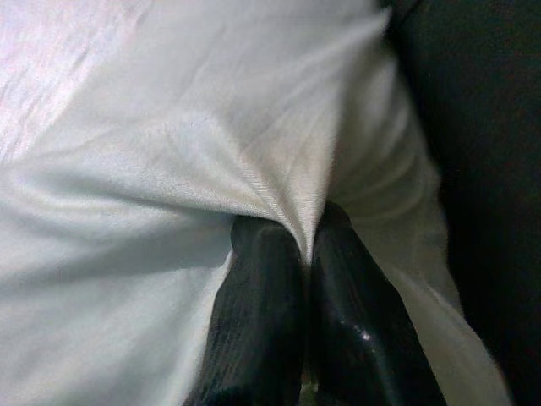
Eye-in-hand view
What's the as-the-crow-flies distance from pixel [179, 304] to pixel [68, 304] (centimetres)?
about 3.4 centimeters
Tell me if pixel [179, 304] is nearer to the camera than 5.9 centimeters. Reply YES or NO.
NO
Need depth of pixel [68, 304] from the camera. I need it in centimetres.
about 10.0 centimeters
